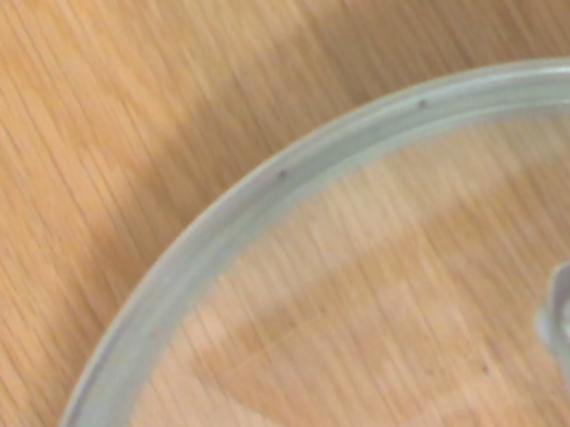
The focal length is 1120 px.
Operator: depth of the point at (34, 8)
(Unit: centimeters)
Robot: 18.2
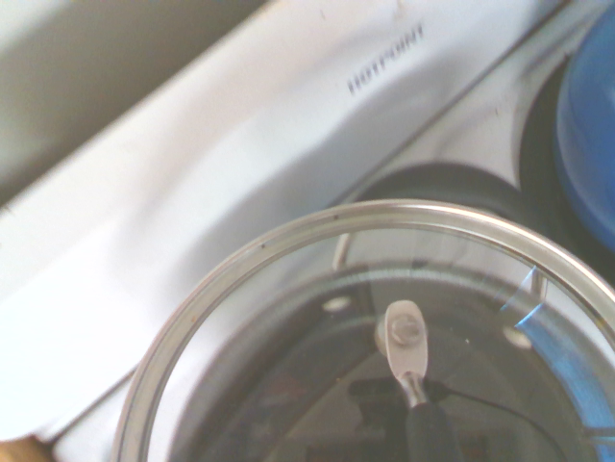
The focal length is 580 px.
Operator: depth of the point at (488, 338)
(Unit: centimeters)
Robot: 18.2
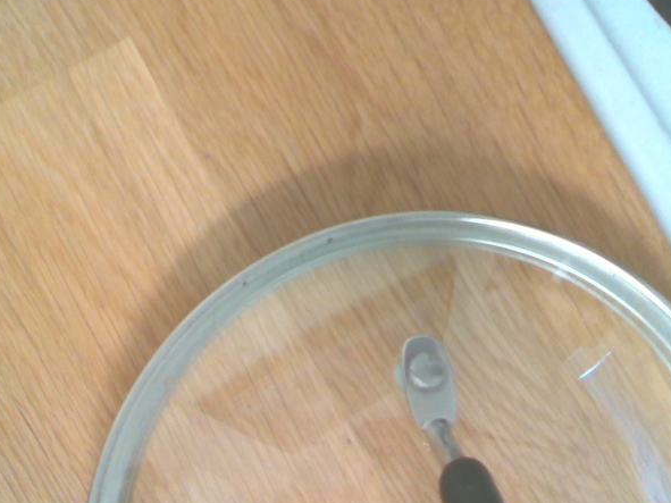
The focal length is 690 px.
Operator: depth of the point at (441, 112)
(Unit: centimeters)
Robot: 18.9
